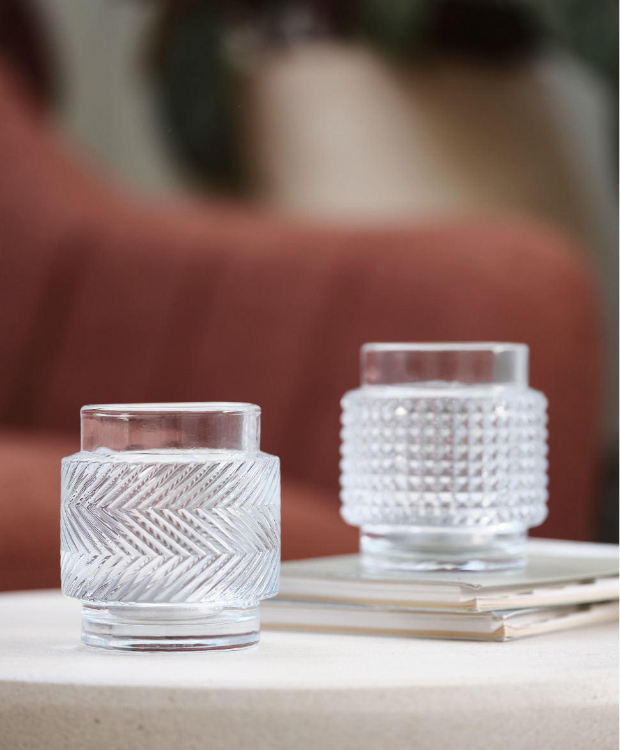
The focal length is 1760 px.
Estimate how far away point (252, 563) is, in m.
0.660
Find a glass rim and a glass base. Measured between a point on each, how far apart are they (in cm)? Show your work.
Glass rim: at (174, 407), depth ≈ 66.3 cm
Glass base: at (170, 628), depth ≈ 64.6 cm
Difference across the image ≈ 8.0 cm
Depth difference = 66.3 − 64.6 = 1.7 cm
Straight-line distance = √(difference across the image² + depth difference²) = √(8.0² + 1.7²) = 8.2 cm
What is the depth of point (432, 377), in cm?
81.1
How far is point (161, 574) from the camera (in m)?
0.646
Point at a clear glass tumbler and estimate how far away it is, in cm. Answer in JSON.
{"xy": [170, 526], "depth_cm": 64.8}
